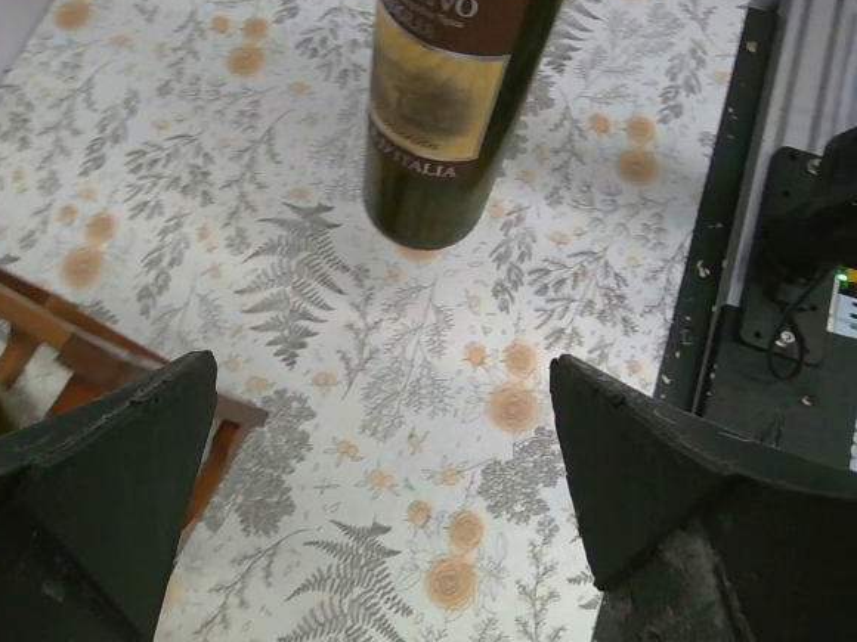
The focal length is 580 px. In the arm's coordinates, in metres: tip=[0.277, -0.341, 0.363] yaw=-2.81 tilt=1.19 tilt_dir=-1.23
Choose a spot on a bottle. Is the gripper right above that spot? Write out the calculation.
Bottle: pixel (467, 0)
Spot straight below the gripper: (393, 450)
Gap right in the picture ≈ 0.029 m
Gap up in the picture ≈ 0.130 m
Picture right, in the arm's axes = (cos(yaw), sin(yaw)) = (cos(-2.81), sin(-2.81)) = (-0.946, -0.326)
Picture up, in the arm's axes = (-sin(yaw), cos(yaw)) = (0.326, -0.946)
Move = gap right × picture right + gap up × picture up = 0.029 × (-0.946, -0.326) + 0.130 × (0.326, -0.946) = (0.015, -0.132) m
New position = tip + move = (0.277, -0.341) + (0.015, -0.132) = (0.292, -0.473) m
Length of the move = √(0.015² + (-0.132)²) = 0.133 m
Lined up (within 0.02 m)? 0.133 ≥ 0.02, so no
